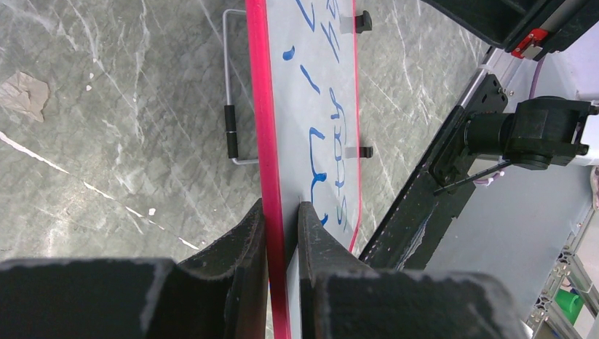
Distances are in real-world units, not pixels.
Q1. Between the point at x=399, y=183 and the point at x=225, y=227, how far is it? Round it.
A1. Roughly 0.25 meters in a straight line.

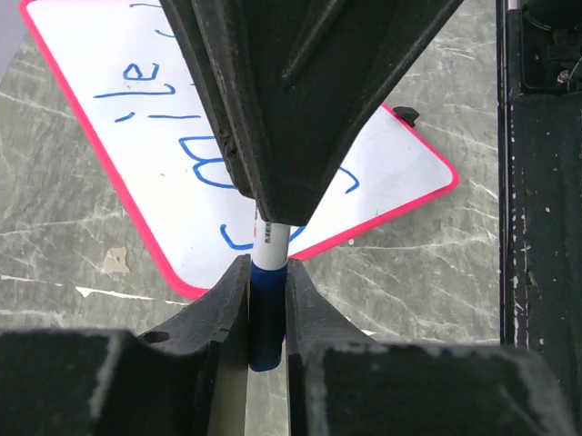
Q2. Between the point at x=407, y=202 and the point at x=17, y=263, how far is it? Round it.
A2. Roughly 0.45 meters in a straight line.

